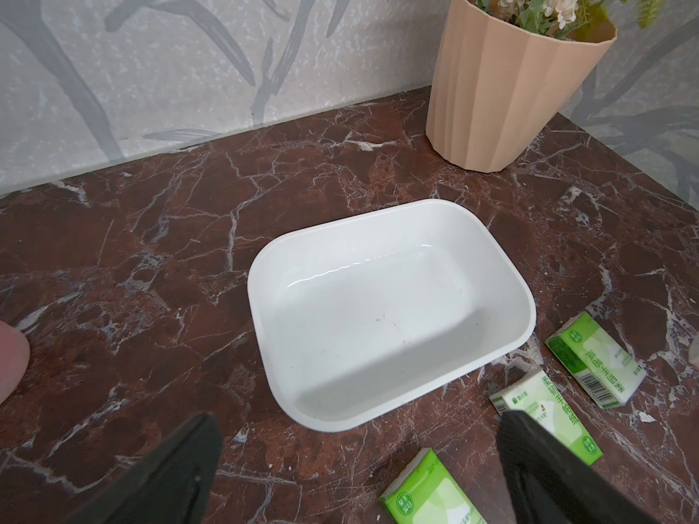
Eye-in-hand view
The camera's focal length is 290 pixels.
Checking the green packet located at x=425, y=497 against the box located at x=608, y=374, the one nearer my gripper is the green packet.
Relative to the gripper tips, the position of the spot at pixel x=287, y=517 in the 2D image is lower.
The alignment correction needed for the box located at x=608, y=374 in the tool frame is 24.1 cm right and 13.1 cm down.
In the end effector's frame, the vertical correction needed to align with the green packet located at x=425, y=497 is 15.3 cm down.
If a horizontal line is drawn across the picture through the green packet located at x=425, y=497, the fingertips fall above it.
